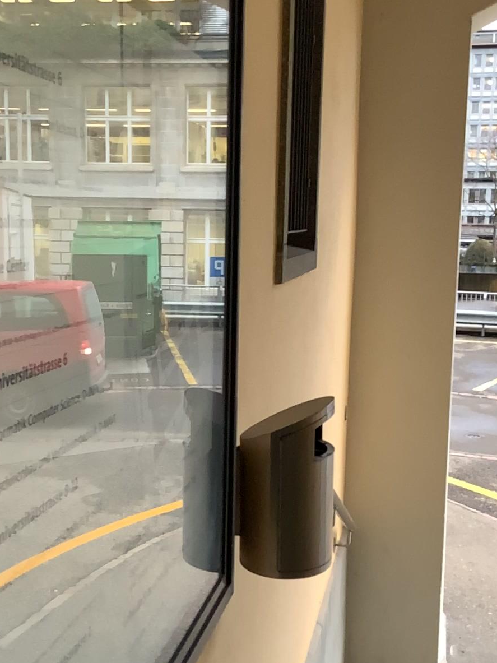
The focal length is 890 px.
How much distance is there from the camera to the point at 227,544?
5.16ft

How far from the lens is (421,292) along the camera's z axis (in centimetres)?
400

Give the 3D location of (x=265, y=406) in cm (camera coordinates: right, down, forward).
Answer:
(4, 17, 205)

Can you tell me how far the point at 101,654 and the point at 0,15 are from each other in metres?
0.65

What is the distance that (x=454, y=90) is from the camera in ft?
12.8

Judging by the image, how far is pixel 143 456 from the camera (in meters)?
1.08

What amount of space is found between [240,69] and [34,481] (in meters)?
1.18

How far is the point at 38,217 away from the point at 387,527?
11.9ft

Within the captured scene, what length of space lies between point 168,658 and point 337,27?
224 cm

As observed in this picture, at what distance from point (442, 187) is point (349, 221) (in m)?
0.43

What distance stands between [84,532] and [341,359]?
8.12ft

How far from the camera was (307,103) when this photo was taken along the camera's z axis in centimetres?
272

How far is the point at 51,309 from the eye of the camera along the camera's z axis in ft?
2.61

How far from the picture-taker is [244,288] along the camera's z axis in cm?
179

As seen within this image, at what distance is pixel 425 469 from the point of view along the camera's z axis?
4.12 m

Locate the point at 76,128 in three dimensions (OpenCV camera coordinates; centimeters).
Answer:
(-16, -19, 84)

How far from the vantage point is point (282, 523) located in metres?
1.65

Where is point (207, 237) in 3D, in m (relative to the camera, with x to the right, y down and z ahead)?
(-0.06, -0.14, 1.32)
